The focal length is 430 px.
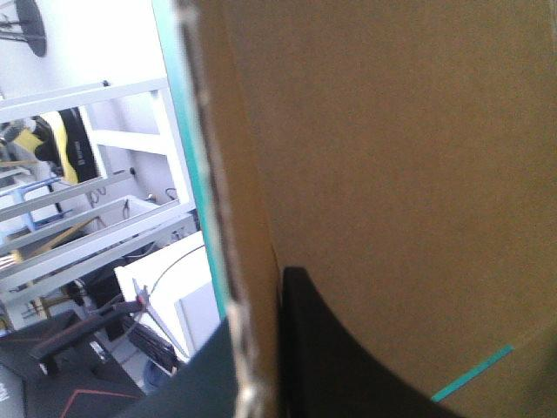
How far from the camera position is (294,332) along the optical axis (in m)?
0.087

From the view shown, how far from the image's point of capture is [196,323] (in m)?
1.379

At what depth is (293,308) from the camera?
93 mm

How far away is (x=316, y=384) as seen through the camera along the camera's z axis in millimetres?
66

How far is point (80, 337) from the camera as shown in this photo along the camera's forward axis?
3.324m

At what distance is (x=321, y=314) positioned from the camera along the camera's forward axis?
0.090m

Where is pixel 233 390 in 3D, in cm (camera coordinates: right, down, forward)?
(-0.6, 3.0, 6.5)

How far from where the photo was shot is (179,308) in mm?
1336

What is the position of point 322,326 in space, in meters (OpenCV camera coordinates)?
(0.009, 0.027, 0.086)

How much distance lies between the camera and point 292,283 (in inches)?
4.12

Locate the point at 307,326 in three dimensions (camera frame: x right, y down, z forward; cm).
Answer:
(0.6, 2.8, 8.6)

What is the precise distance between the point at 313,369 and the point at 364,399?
0.037 feet

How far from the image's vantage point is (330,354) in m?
0.075
